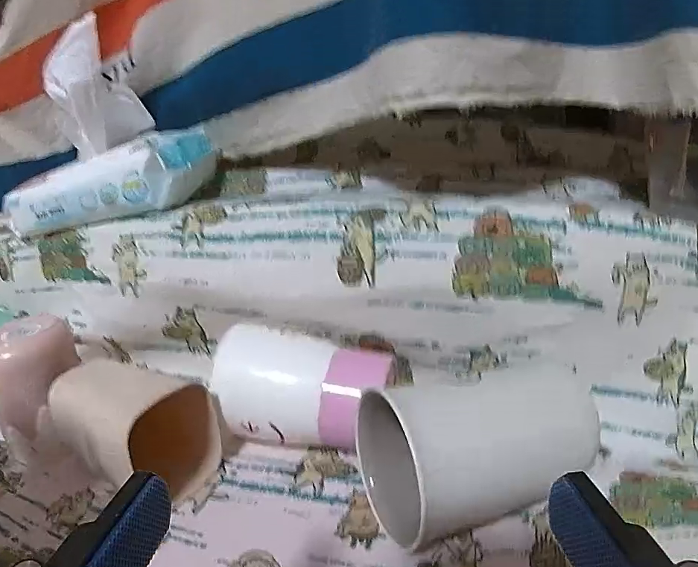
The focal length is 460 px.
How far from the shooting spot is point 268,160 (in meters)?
0.457

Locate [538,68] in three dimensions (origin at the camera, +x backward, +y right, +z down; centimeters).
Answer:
(-26.9, 12.6, -15.1)

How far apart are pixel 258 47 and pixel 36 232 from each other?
0.268 meters

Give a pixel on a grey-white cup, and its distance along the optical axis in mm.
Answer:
[473,443], 176 mm

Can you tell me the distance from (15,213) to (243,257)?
0.258 m

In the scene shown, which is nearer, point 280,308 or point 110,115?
point 280,308

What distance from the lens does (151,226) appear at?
1.139ft

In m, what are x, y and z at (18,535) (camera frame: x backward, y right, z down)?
(-0.188, -0.201, 0.141)

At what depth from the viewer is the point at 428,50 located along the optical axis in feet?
0.830

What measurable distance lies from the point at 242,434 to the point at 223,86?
0.297 m

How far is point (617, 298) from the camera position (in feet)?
0.929

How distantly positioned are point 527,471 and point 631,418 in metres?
0.180

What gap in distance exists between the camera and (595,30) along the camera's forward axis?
26.6 centimetres

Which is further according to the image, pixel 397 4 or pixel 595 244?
pixel 595 244

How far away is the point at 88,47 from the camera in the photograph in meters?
0.318

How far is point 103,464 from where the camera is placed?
0.730ft

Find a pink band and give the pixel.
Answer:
(349,401)

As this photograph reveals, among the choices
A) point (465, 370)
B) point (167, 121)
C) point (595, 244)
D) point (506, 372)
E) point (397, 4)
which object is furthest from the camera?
point (167, 121)

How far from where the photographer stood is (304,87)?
35.5 cm

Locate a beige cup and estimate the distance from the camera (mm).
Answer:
[130, 417], 209 mm
